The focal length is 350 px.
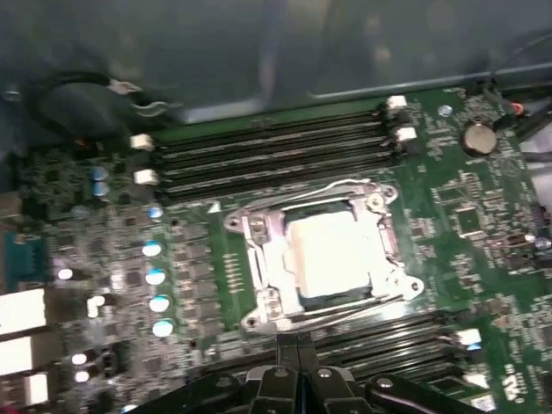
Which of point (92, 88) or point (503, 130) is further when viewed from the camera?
point (503, 130)

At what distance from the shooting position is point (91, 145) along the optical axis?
0.20m

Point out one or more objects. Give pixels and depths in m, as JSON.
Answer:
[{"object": "silvery cpu cover", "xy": [264, 261], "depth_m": 0.190}]

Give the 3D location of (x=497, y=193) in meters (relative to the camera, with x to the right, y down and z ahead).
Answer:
(0.138, -0.008, 0.216)

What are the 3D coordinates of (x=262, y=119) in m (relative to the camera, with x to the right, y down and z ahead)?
(-0.008, -0.053, 0.212)

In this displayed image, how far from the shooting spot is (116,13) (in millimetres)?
126

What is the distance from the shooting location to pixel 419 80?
0.716 feet

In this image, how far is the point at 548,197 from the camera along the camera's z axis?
0.769 feet

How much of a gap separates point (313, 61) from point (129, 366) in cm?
18.1

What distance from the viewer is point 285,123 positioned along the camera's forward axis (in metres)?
0.21

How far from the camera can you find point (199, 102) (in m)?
0.20

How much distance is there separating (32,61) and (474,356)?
24.2 cm

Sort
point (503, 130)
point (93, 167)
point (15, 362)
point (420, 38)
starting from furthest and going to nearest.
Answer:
1. point (503, 130)
2. point (93, 167)
3. point (420, 38)
4. point (15, 362)

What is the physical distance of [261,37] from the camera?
0.15 meters

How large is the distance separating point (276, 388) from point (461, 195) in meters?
0.17

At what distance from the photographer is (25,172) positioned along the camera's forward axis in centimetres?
19.2

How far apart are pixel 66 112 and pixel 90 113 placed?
0.01m

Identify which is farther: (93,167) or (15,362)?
(93,167)
